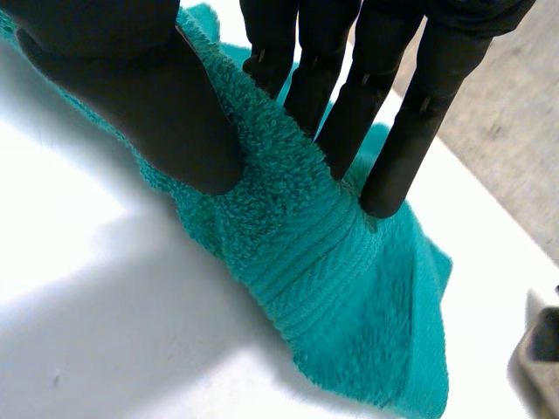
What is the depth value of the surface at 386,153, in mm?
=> From the look of it, the surface at 386,153 is 122 millimeters from the camera.
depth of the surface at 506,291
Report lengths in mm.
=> The surface at 506,291 has a depth from the camera of 348 millimeters.
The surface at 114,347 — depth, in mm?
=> The camera sees the surface at 114,347 at a depth of 122 millimeters.
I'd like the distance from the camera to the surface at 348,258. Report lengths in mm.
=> From the viewpoint of this photo, the surface at 348,258 is 129 millimeters away.
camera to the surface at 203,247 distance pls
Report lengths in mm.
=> The distance between the camera and the surface at 203,247 comes out to 171 millimeters.
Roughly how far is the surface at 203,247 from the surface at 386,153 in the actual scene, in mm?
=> The distance from the surface at 203,247 to the surface at 386,153 is 98 millimeters.
